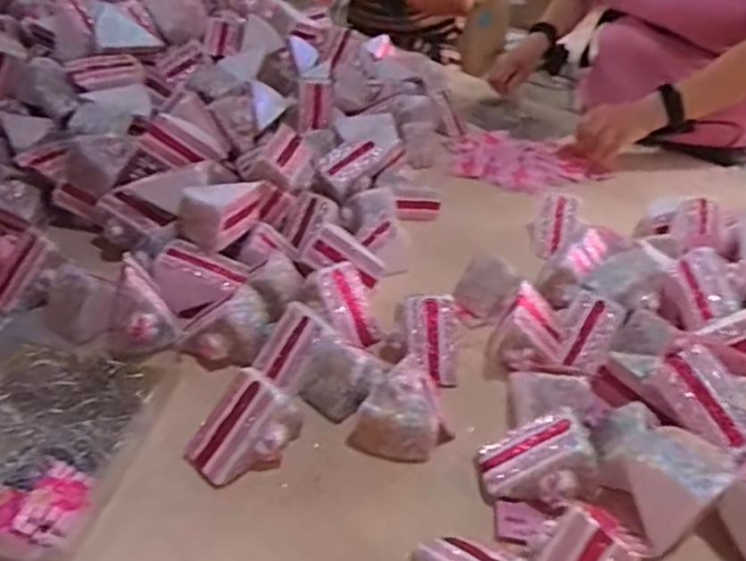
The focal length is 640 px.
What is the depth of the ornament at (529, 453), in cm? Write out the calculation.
Endpoints: (475, 457), (596, 457)
Actual size ≈ 10.0 cm
Size in the image = 596 - 475 = 121 px
Depth = focal length * actual size / size in the image = 640 * 10.0 / 121 = 52.9 cm
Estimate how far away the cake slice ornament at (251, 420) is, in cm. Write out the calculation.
Endpoints: (280, 389), (206, 481)
Actual size ≈ 9.5 cm
Size in the image = sqrt((280 - 206)^2 + (481 - 389)^2) = 118 px
Depth = focal length * actual size / size in the image = 640 * 9.5 / 118 = 51.5 cm
